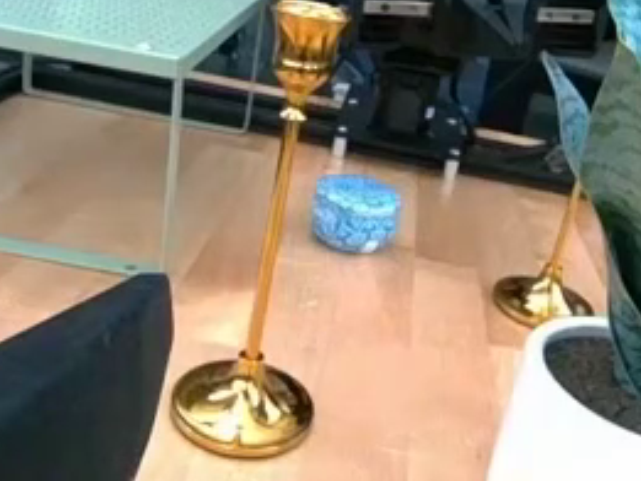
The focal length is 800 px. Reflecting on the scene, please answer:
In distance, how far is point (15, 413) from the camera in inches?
2.75

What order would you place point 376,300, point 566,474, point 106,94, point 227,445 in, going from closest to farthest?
point 566,474
point 227,445
point 376,300
point 106,94

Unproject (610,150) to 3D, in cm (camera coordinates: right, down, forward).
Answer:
(9.2, -2.9, 24.9)

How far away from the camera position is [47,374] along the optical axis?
0.076 metres

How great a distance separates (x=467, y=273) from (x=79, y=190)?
0.931 feet

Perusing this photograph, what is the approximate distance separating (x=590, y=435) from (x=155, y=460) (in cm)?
17.7

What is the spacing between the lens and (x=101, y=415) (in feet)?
0.285

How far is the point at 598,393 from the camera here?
1.052 feet

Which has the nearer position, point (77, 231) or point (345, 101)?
point (77, 231)

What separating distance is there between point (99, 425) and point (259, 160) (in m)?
0.618

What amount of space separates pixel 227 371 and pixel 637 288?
7.74 inches

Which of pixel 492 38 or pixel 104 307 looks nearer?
pixel 104 307

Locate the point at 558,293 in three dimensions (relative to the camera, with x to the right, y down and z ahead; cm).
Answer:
(16.2, 3.5, 54.0)

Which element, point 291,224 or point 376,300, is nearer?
point 376,300

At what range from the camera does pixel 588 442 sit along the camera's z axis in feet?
0.973

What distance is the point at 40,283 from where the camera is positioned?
45.5cm

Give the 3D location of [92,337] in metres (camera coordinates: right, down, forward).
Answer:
(-0.024, 0.010, 0.085)

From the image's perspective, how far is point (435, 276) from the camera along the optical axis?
54.9 centimetres

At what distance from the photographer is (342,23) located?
306 millimetres

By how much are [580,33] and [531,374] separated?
1.110 ft

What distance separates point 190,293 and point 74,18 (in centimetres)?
17.9

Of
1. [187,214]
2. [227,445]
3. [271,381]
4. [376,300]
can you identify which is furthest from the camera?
[187,214]

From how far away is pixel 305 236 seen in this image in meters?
0.571
